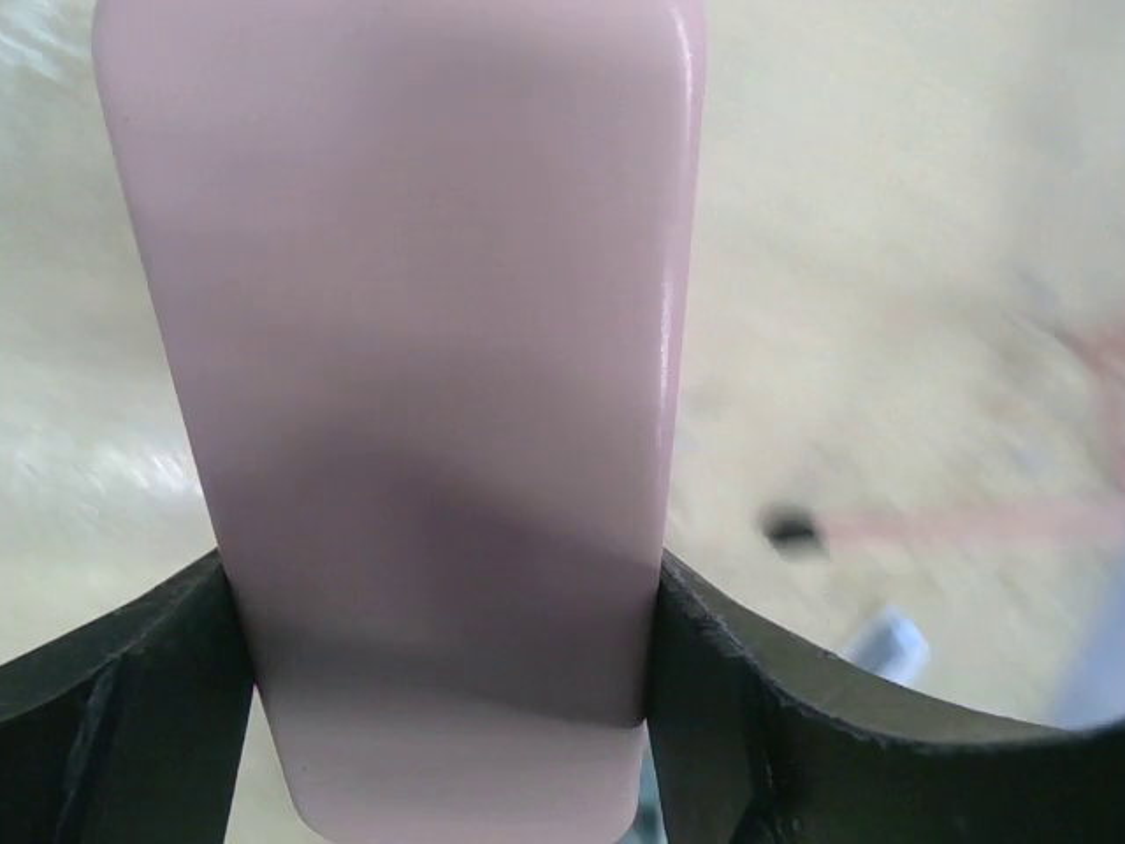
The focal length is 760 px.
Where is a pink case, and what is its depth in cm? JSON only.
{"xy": [408, 162], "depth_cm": 7.9}
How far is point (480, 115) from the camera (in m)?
0.08
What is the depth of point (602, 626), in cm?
11.2
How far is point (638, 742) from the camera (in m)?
0.12
